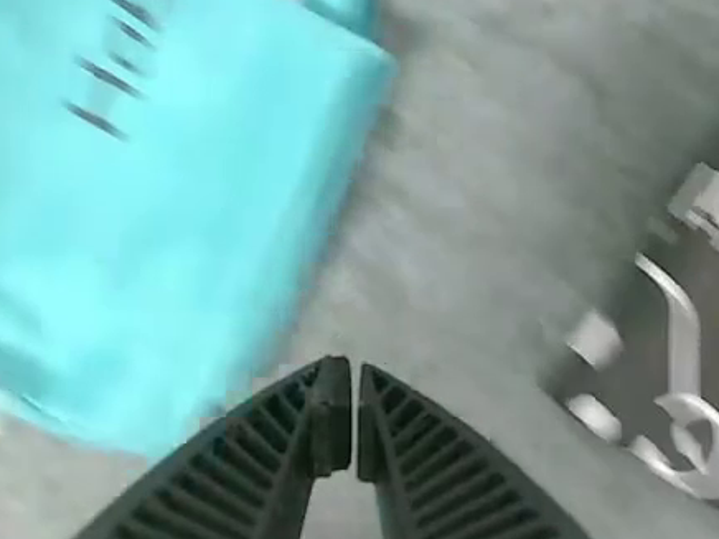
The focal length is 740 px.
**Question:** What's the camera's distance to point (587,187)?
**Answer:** 0.250 metres

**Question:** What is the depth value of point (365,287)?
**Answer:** 0.251 metres

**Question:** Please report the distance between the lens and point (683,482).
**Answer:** 0.241 metres

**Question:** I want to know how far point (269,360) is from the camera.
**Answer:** 0.252 metres

